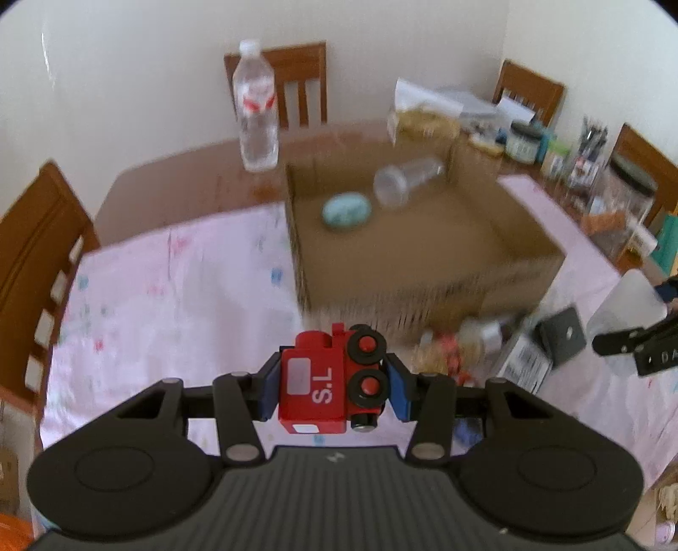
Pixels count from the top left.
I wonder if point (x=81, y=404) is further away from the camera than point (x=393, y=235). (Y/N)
N
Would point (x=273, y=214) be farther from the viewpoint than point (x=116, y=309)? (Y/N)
Y
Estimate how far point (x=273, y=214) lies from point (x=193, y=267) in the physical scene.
About 12.7 cm
